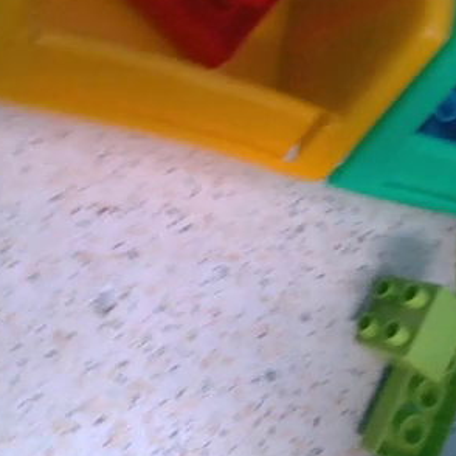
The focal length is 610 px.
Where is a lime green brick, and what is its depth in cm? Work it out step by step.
Position in the image: (413, 323)
Opposite edges: (395, 362), (431, 285)
Span in the image = sqrt((431 - 395)**2 + (362 - 285)**2) = 85 px
True span ~ 3.2 cm
Distance from the camera = focal length * true span / span in the image = 610 * 3.2 / 85 = 23.0 cm
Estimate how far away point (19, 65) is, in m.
0.163
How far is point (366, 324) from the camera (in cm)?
24.3
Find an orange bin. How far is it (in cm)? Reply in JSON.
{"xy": [368, 14], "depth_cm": 18.9}
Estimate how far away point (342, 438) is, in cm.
24.4
